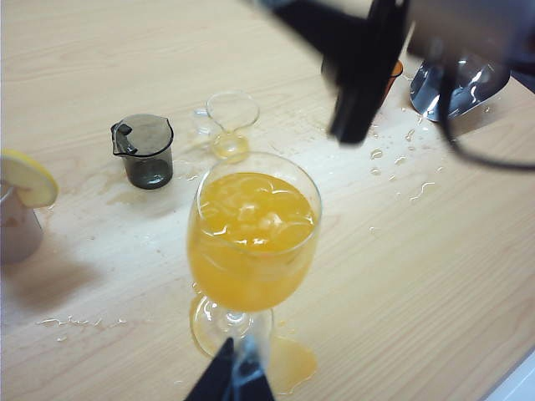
Operator: How far is it from the fingertips to the goblet at (x=252, y=238)?
a. 0.07 m
b. 0.11 m
c. 0.05 m
Robot: b
